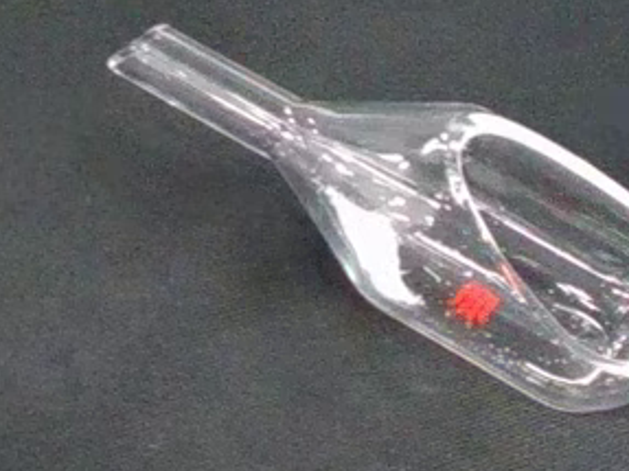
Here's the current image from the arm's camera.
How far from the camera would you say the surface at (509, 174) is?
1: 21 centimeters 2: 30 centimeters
1
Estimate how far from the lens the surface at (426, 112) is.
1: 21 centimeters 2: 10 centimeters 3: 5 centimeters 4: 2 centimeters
1
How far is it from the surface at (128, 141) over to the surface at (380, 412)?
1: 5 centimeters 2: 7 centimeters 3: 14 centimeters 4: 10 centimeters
2
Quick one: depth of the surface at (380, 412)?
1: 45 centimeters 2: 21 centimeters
2
